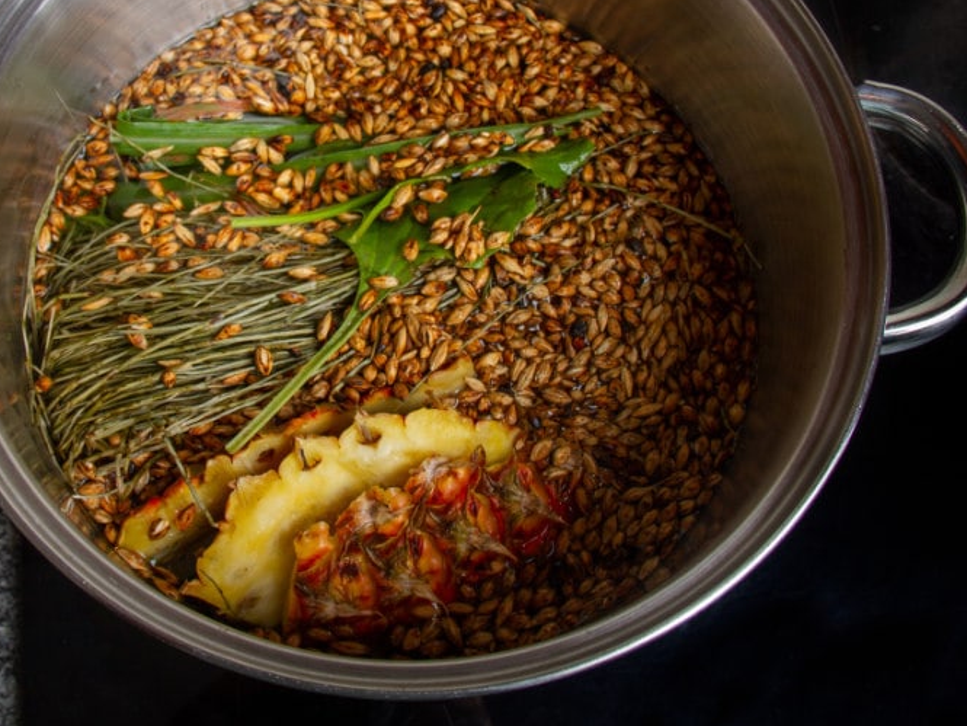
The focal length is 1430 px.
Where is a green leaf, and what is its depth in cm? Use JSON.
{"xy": [201, 131], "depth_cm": 49.7}
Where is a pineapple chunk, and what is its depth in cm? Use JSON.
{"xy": [323, 496], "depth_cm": 44.5}
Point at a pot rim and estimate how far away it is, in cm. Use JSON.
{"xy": [322, 664], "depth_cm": 39.3}
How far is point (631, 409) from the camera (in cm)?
47.8
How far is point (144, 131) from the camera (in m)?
0.500
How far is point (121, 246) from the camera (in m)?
0.490
